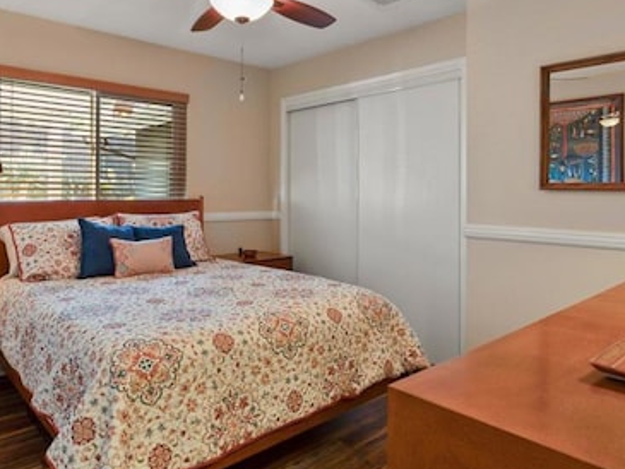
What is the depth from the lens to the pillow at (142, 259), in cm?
310.2
